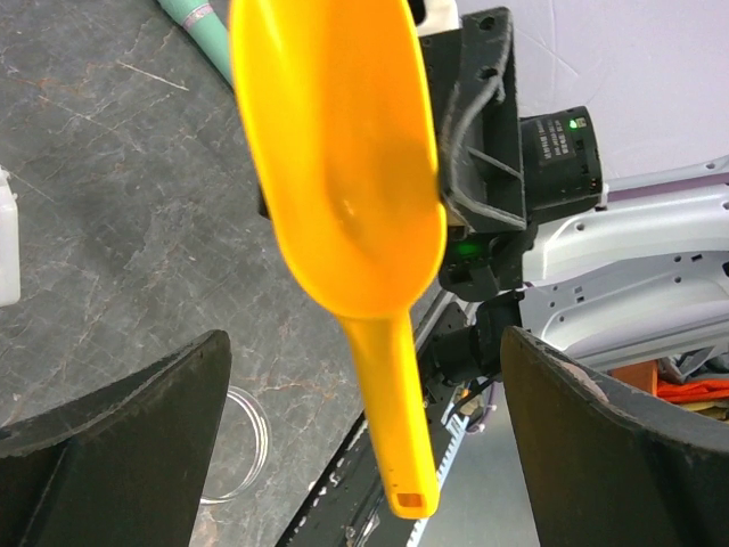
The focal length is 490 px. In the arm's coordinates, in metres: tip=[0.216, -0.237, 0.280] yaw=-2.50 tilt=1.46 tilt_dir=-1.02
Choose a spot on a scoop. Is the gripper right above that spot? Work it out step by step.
Scoop: pixel (329, 73)
Spot straight below the gripper: (85, 462)
Error right in the picture: about -0.032 m, ignoring height (the point only appears right of the landing spot because of the viewpoint)
Error up in the picture: about 0.075 m
Picture right, in the arm's axes = (cos(yaw), sin(yaw)) = (cos(-2.50), sin(-2.50)) = (-0.801, -0.598)
Picture up, in the arm's axes = (-sin(yaw), cos(yaw)) = (0.598, -0.801)
Move = error right * picture right + error up * picture up = -0.032 * (-0.801, -0.598) + 0.075 * (0.598, -0.801) = (0.070, -0.041) m
Target = tip + move = (0.216, -0.237) + (0.070, -0.041) = (0.286, -0.278) m
Distance to move = sqrt(0.070^2 + (-0.041)^2) = 0.081 m
Lined up (within 0.02 m)? 0.081 >= 0.02, so no
